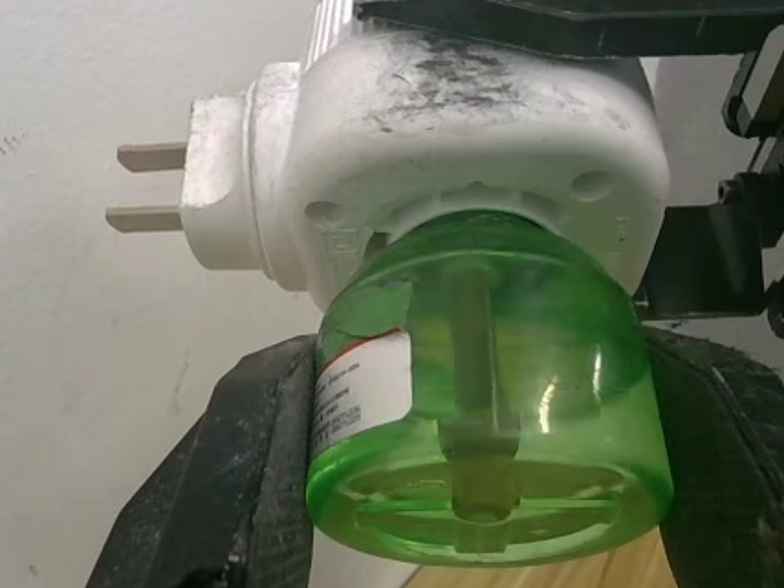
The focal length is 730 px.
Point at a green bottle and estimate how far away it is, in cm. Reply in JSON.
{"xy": [488, 435], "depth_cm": 6.9}
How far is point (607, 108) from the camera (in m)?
0.086
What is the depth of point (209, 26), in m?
0.247
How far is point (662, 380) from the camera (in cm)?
8.4
